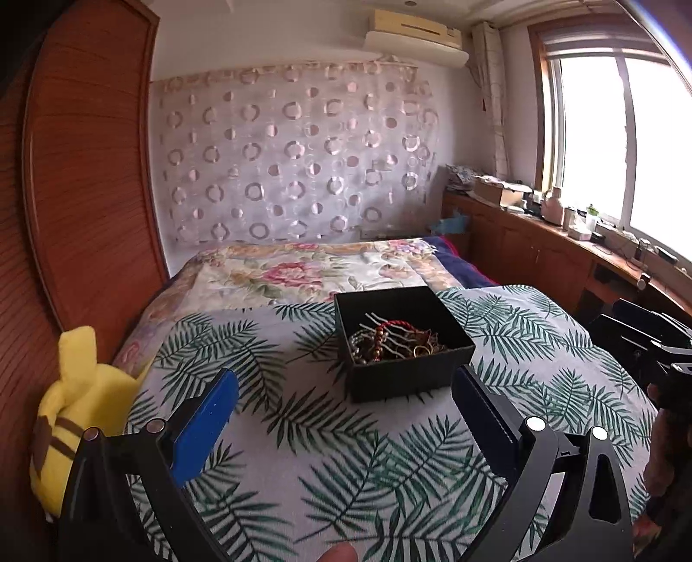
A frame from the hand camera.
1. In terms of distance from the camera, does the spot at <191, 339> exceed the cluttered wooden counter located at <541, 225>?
No.
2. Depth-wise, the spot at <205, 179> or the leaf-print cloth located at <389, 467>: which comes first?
The leaf-print cloth located at <389, 467>, I think.
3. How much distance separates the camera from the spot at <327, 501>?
The camera is 16.1 centimetres from the spot at <327, 501>.
